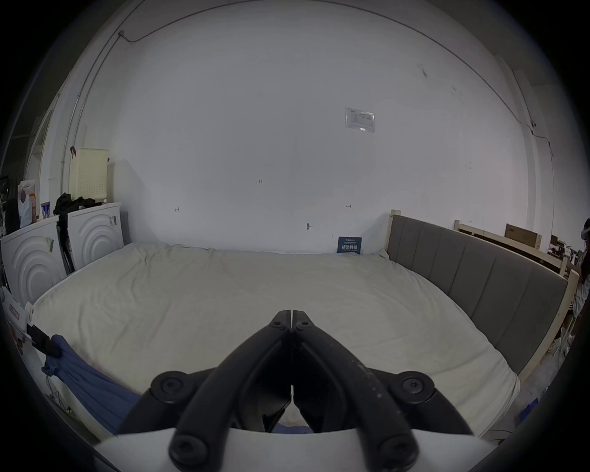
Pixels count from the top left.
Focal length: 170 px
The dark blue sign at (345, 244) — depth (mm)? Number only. 1219
